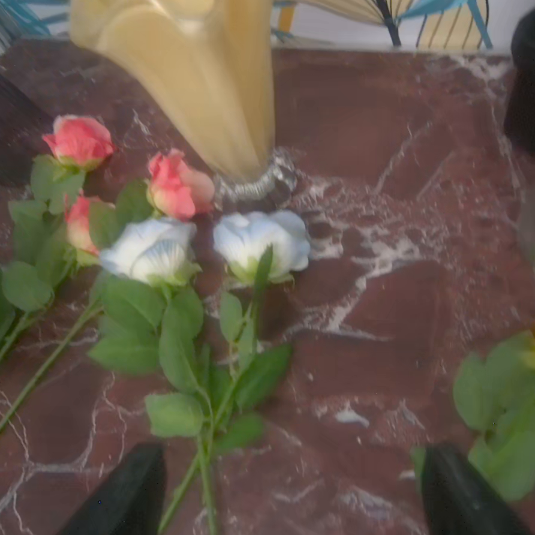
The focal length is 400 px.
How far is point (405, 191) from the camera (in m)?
0.41
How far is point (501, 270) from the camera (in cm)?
35.0
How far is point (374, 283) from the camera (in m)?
0.36
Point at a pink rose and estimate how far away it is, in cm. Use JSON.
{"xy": [182, 190], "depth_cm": 39.9}
